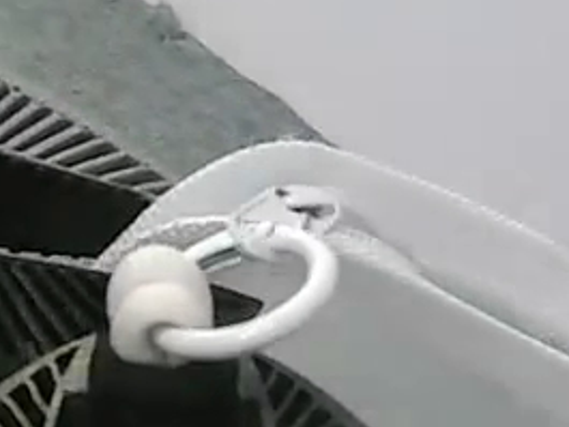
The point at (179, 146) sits 545 mm from the camera.
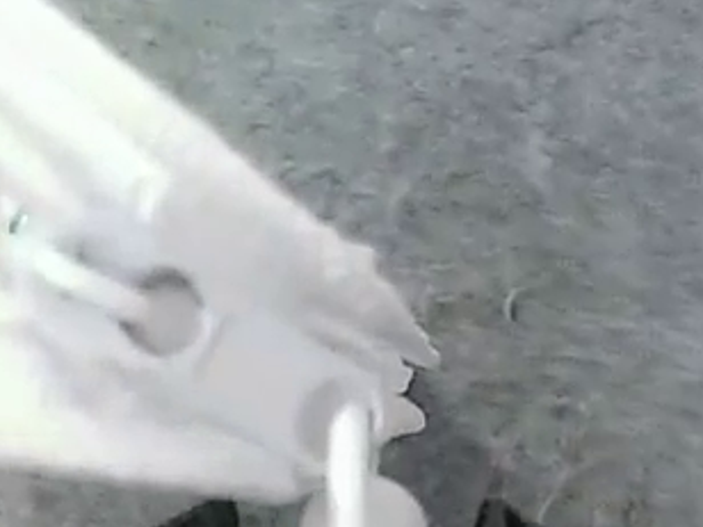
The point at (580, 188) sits 318 mm from the camera.
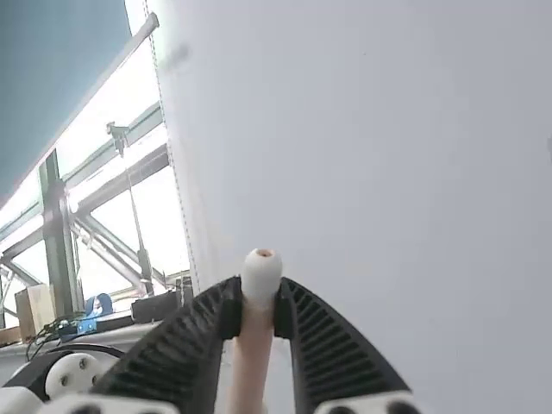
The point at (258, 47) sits 632 mm from the camera.
